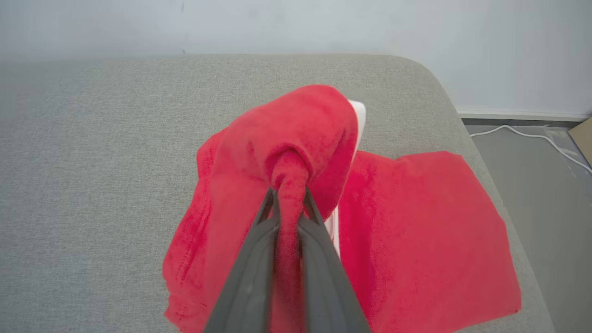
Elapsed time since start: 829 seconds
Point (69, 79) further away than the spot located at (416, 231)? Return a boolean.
true
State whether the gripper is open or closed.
The gripper is closed on a fold of the fabric.
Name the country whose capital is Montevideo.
Montevideo is the capital of Uruguay.
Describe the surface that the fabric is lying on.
A grey, fabric-textured surface
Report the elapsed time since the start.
829 seconds
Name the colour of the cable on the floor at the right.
The cable is white.
